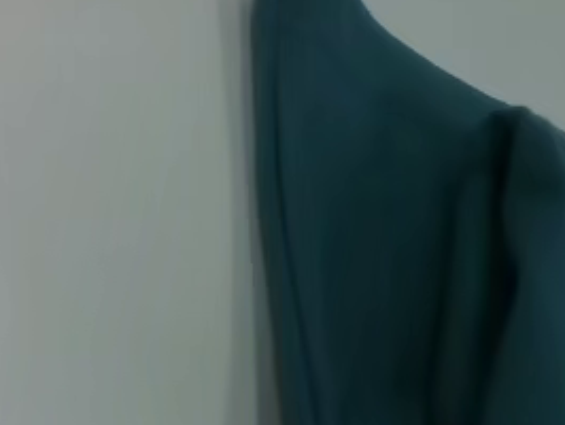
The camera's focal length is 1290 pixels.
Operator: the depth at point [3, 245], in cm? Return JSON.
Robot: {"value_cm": 21.4}
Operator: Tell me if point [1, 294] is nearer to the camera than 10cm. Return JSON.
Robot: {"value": false}
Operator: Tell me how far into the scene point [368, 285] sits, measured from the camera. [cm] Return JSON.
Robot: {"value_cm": 26.3}
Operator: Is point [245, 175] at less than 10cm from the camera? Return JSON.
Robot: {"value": false}
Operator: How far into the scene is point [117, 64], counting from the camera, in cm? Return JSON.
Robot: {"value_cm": 25.8}
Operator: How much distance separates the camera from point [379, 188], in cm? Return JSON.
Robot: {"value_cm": 28.3}
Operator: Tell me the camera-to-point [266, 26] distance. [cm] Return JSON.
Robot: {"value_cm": 29.2}
